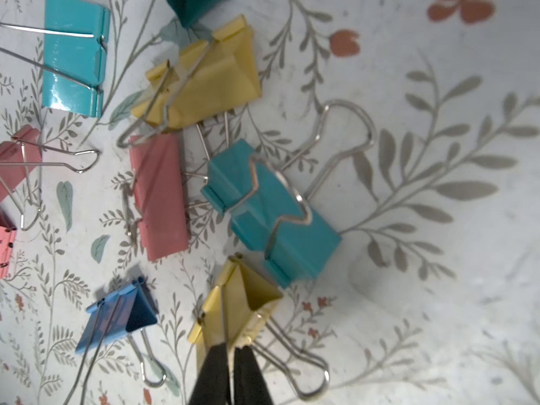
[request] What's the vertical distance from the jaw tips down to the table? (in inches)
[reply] 1.1in.
